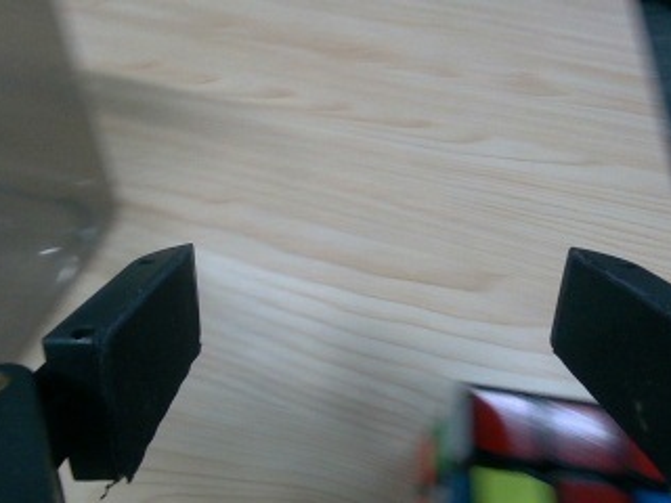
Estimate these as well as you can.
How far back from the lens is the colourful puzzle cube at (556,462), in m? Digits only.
0.106

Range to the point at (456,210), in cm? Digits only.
22.8

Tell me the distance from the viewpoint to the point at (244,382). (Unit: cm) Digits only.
17.0

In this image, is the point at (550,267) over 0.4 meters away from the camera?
no

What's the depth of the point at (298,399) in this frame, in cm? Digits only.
16.8

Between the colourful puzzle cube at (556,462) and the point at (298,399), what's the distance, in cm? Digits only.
9.0

